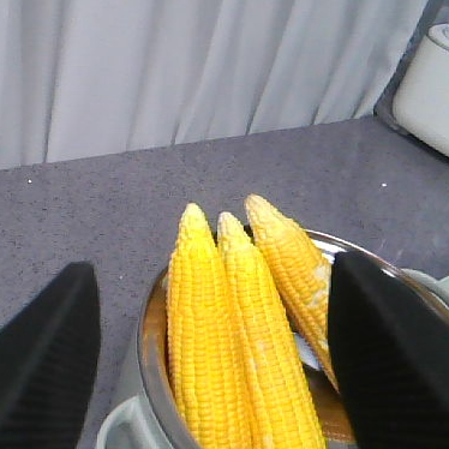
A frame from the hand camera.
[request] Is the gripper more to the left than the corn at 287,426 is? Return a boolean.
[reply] True
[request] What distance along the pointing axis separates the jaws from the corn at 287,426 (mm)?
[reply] 179 millimeters.
